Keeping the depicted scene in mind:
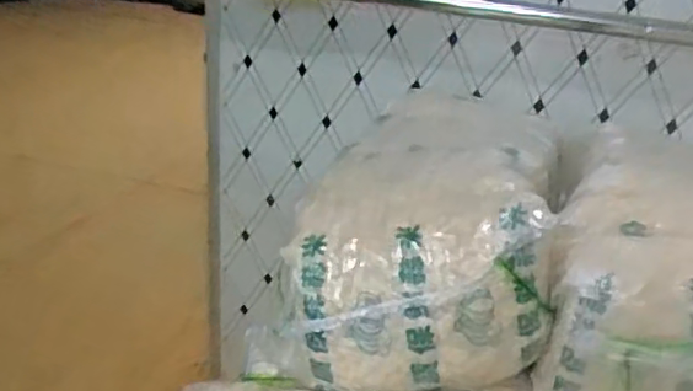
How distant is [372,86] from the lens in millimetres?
1414

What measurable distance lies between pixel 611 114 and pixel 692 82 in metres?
0.139

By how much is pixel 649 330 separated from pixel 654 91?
69.3 cm

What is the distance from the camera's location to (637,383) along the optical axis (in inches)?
28.58

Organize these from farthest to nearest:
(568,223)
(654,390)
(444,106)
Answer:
(444,106) → (568,223) → (654,390)

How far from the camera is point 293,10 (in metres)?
1.381

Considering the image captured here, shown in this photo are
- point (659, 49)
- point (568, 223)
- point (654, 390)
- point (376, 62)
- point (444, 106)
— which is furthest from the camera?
point (376, 62)

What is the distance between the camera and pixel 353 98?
144.0 cm

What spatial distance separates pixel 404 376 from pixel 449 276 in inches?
4.75

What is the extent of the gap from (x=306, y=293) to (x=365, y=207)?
12.1 cm

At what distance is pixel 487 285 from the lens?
72.6cm

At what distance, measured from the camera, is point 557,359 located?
758mm

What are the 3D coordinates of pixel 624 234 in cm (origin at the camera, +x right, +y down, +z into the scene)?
(29.3, 4.1, 77.6)

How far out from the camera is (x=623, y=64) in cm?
127.7

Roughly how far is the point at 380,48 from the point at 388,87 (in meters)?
0.076

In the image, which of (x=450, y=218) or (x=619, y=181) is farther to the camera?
(x=619, y=181)

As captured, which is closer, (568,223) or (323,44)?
(568,223)

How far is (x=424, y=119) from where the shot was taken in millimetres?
1061

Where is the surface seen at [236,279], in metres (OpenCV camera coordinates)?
(-0.251, 0.193, 1.693)

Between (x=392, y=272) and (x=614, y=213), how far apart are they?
0.254m

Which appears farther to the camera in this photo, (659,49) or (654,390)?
(659,49)

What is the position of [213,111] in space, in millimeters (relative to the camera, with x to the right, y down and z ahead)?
(-271, -171, 1523)

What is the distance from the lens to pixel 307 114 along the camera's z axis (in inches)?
58.11
